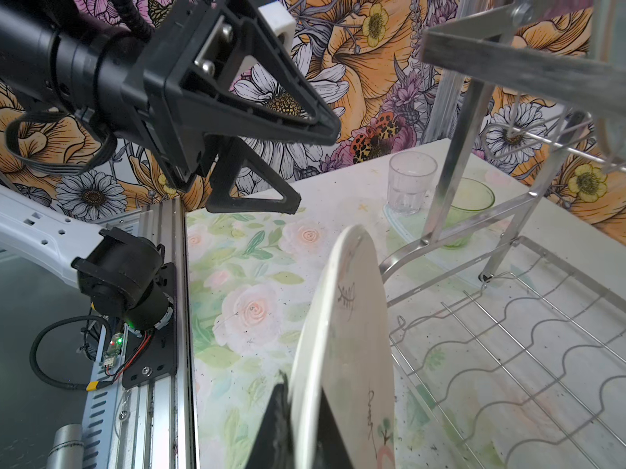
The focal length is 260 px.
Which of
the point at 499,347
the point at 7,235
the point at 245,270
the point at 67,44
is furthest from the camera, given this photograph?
the point at 245,270

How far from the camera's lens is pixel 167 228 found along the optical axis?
554 mm

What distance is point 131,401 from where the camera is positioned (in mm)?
320

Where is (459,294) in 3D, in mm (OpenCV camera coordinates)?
(221, 88, 412)

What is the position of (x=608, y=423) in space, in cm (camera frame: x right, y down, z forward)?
(32.0, 19.2, 29.6)

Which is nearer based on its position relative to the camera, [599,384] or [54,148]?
[599,384]

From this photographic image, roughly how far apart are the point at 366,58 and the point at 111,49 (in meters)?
0.581

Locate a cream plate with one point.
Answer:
(348, 324)

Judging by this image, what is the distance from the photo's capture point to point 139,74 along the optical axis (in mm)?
120

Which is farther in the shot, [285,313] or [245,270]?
[245,270]

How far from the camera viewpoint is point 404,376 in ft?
1.090

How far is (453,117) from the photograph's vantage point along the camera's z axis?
75.6 centimetres

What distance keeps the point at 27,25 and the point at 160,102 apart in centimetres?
10.3

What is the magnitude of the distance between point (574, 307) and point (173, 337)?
580mm

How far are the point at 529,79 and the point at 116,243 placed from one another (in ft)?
1.265

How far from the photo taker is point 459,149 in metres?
0.218

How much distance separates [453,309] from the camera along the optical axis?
39.4 centimetres

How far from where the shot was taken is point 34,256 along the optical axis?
27.0 cm
